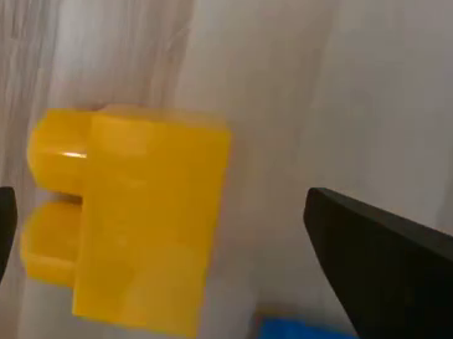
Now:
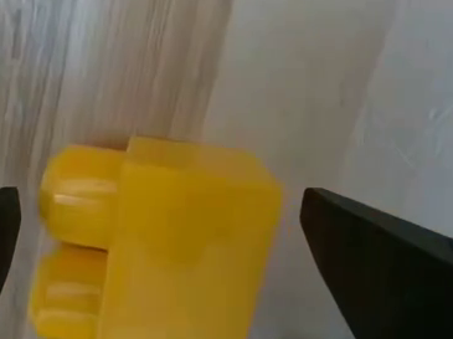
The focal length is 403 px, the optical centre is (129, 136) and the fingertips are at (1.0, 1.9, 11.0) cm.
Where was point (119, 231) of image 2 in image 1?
[93, 180]
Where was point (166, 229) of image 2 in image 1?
[131, 175]
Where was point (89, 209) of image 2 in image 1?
[68, 162]
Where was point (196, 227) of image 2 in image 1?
[157, 173]
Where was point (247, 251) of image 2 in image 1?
[202, 193]
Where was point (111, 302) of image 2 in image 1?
[86, 243]
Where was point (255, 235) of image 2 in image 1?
[207, 178]
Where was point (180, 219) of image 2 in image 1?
[142, 166]
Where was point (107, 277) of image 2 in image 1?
[82, 220]
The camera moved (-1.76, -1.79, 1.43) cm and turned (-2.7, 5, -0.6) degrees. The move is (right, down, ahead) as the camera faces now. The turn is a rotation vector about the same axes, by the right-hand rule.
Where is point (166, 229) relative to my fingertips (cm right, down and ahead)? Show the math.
Same point in image 1: (131, 175)
Lens distortion: small
Corrected for the turn = (131, 175) rotated by (2.7, -5, 0.6) degrees = (95, 156)
Disparity in y = 156 − 229 = -73 px
Pixels from centre = 156 − 136 = 20 px
Depth = (focal length × move down − pixels from centre × move ahead) ÷ disparity = (403 × (-1.79) − 20 × 1.43) ÷ (-73) = (-721.37 − 28.6) ÷ (-73) = -749.97 ÷ (-73) = 10.3 cm
Right of the camera = (x − centre x) × depth ÷ focal length = (166 − 129) × 10.3 ÷ 403 = 0.9 cm
Down from the camera = (y − centre y) × depth ÷ focal length = (229 − 136) × 10.3 ÷ 403 = 2.4 cm
From the fingertips = (right, down, depth) − fingertips = (0.9, 2.4, 10.3) − (1.0, 1.9, 11.0) = (-0.1, 0.5, -0.7) cm
Between the fingers? yes
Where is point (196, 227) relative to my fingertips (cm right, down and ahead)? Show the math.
Same point in image 1: (157, 173)
Lens distortion: small
Corrected for the turn = (157, 173) rotated by (2.7, -5, 0.6) degrees = (121, 154)
Disparity in x = 121 − 196 = -75 px
Pixels from centre = 121 − 129 = -8 px
Depth = (focal length × move right − pixels from centre × move ahead) ÷ disparity = (403 × (-1.76) − (-8) × 1.43) ÷ (-75) = (-709.28 − (-11.44)) ÷ (-75) = -697.84 ÷ (-75) = 9.3 cm
Right of the camera = (x − centre x) × depth ÷ focal length = (196 − 129) × 9.3 ÷ 403 = 1.5 cm
Down from the camera = (y − centre y) × depth ÷ focal length = (227 − 136) × 9.3 ÷ 403 = 2.1 cm
From the fingertips = (right, down, depth) − fingertips = (1.5, 2.1, 9.3) − (1.0, 1.9, 11.0) = (0.5, 0.2, -1.7) cm
Between the fingers? yes
